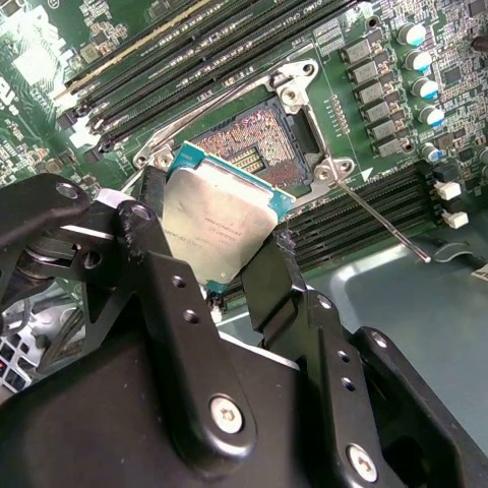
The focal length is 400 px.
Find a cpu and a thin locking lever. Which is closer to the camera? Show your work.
Cpu: pixel (218, 225), depth ≈ 14.2 cm
Thin locking lever: pixel (382, 219), depth ≈ 22.7 cm
Depths: 14.2 < 22.7
Answer: cpu
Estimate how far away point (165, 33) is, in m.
0.18
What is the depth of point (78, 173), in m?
0.22
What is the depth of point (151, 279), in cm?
8.7
